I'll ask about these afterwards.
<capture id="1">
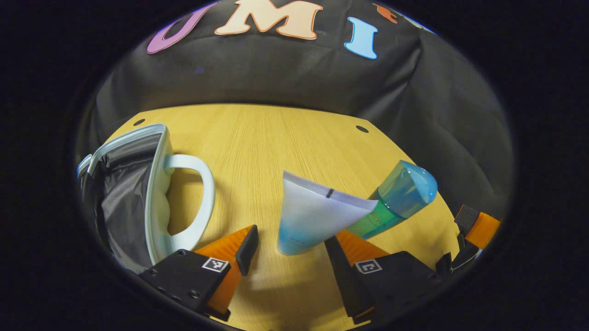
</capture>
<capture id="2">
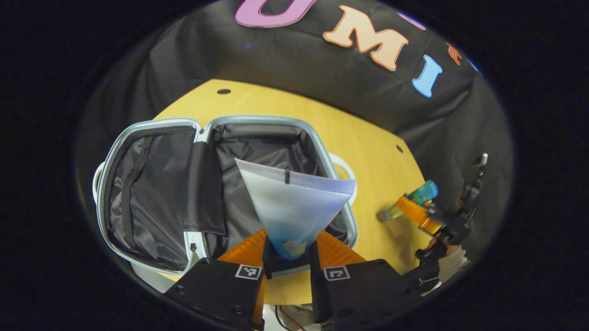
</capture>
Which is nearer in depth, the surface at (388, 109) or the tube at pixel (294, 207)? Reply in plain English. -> The tube at pixel (294, 207) is nearer the lens.
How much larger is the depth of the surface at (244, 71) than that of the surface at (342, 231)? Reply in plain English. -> The surface at (244, 71) is farther by 25.4 centimetres.
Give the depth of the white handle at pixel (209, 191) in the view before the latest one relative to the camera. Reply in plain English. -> I'd say 12.4 centimetres.
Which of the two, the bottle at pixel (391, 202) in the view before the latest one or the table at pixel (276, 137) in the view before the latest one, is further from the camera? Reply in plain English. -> It would be the table.
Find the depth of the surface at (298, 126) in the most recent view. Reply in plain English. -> Roughly 31.2 centimetres from the viewpoint.
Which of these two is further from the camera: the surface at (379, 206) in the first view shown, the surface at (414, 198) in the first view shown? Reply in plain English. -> It's the surface at (379, 206) in the first view shown.
